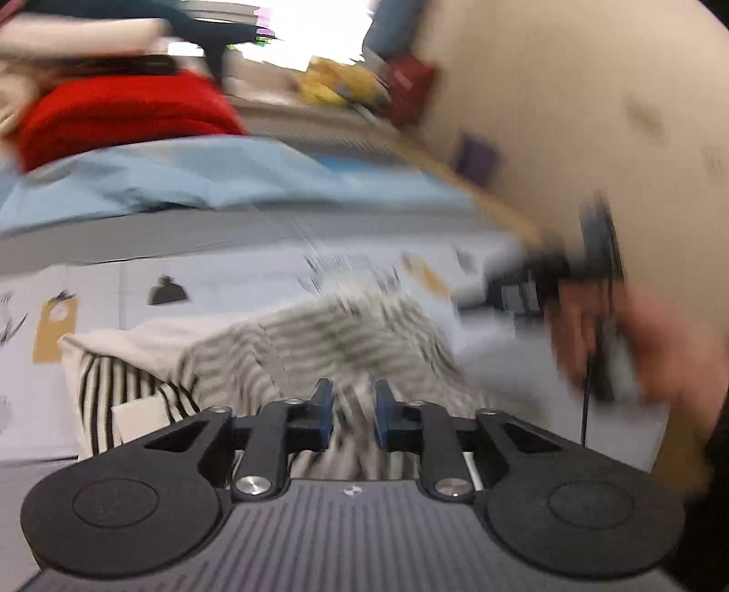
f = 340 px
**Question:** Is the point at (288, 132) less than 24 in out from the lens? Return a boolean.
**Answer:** False

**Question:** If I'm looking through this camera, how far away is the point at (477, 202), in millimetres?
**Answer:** Somewhere near 1116 mm.

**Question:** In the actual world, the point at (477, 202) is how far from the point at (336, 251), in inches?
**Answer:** About 28.5 in, straight-line.

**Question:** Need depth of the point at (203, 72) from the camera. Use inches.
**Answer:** Roughly 27.2 in from the viewpoint.

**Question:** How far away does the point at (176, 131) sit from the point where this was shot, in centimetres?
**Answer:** Depth: 57.2 cm.

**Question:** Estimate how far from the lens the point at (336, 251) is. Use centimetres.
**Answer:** It's 62.9 cm away.

